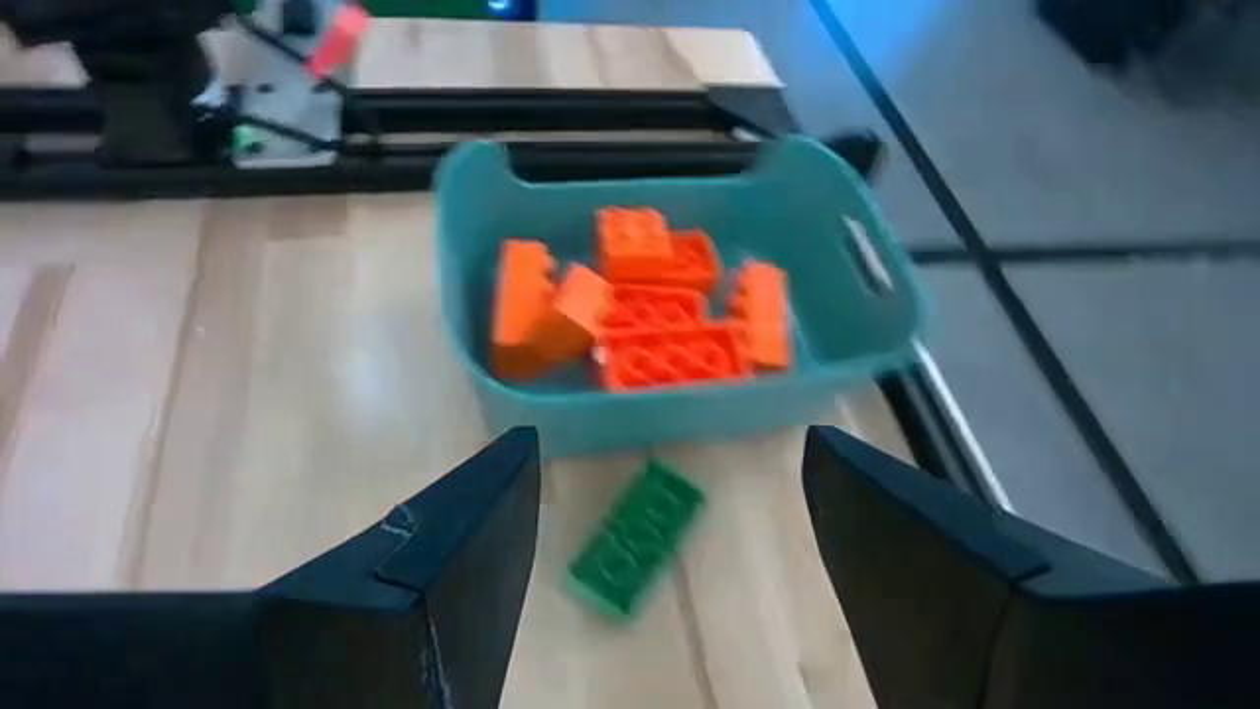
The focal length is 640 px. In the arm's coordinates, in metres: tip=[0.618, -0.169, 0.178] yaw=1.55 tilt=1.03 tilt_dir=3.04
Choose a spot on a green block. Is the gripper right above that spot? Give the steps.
Green block: at (634, 536)
Spot straight below the gripper: (588, 674)
Gap right in the image: about 0.015 m
Gap up in the image: about 0.048 m
Image right, in the arm's axes = (cos(yaw), sin(yaw)) = (cos(1.55), sin(1.55)) = (0.021, 1.000)
Image up, in the arm's axes = (-sin(yaw), cos(yaw)) = (-1.000, 0.021)
Move = gap right * image right + gap up * image up = 0.015 * (0.021, 1.000) + 0.048 * (-1.000, 0.021) = (-0.048, 0.016) m
New position = tip + move = (0.618, -0.169) + (-0.048, 0.016) = (0.570, -0.153) m
Distance to move = sqrt((-0.048)^2 + 0.016^2) = 0.051 m
Lined up (within 0.02 m)? 0.051 >= 0.02, so no
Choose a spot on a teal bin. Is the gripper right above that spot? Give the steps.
Teal bin: at (865, 276)
Spot straight below the gripper: (588, 674)
Gap right in the image: about 0.124 m
Gap up in the image: about 0.172 m
Image right, in the arm's axes = (cos(yaw), sin(yaw)) = (cos(1.55), sin(1.55)) = (0.021, 1.000)
Image up, in the arm's axes = (-sin(yaw), cos(yaw)) = (-1.000, 0.021)
Move = gap right * image right + gap up * image up = 0.124 * (0.021, 1.000) + 0.172 * (-1.000, 0.021) = (-0.169, 0.128) m
New position = tip + move = (0.618, -0.169) + (-0.169, 0.128) = (0.449, -0.041) m
Distance to move = sqrt((-0.169)^2 + 0.128^2) = 0.212 m
Lined up (within 0.02 m)? 0.212 >= 0.02, so no
